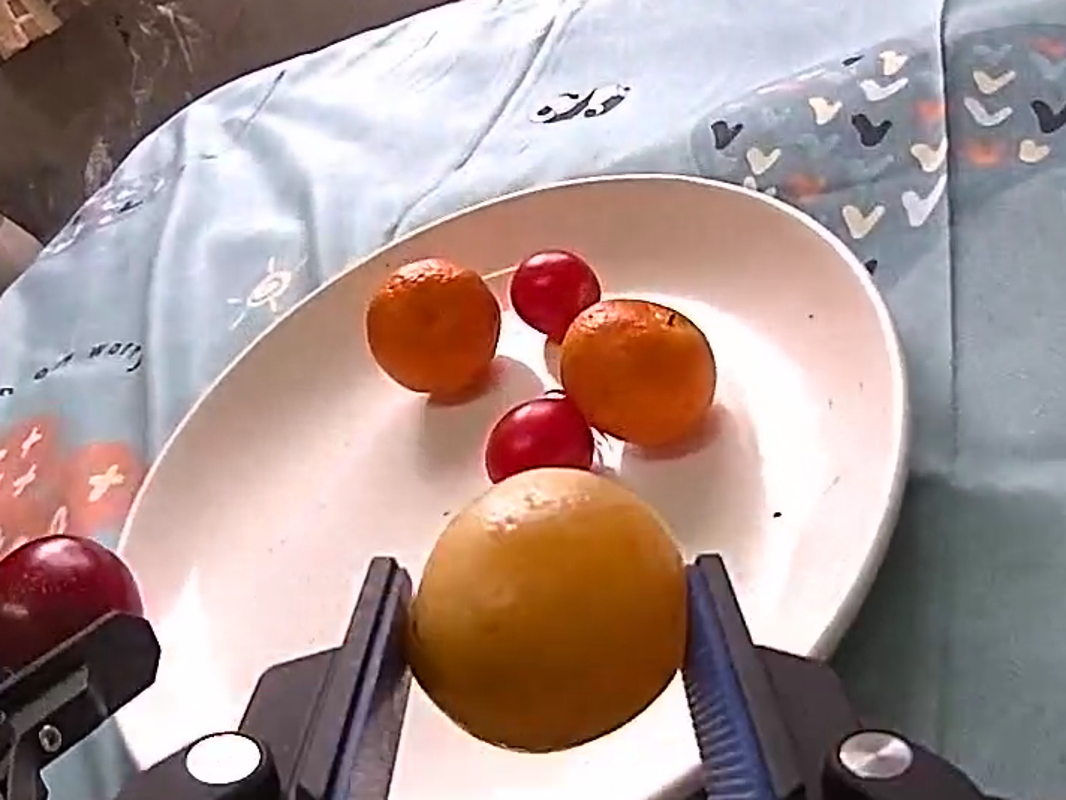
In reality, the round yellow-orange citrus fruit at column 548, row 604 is 3.3 centimetres wide.
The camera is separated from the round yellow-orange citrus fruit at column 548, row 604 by 10.4 centimetres.
